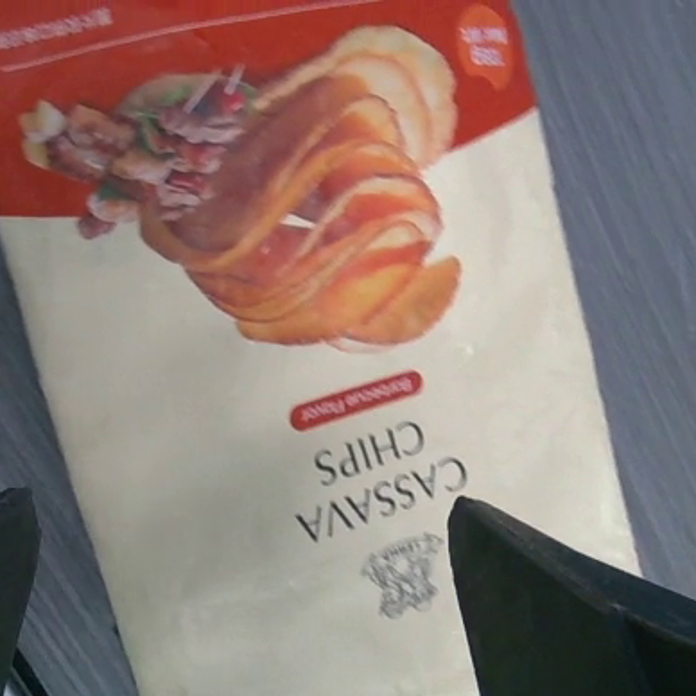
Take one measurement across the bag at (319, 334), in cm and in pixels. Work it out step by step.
Actual size ≈ 18.8 cm
Edges: (51, 409), (568, 266)
Apparent size = √((568 − 51)² + (409 − 266)²) = 536 px
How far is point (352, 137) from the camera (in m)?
0.215
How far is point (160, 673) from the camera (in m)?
0.227
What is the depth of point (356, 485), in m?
0.236
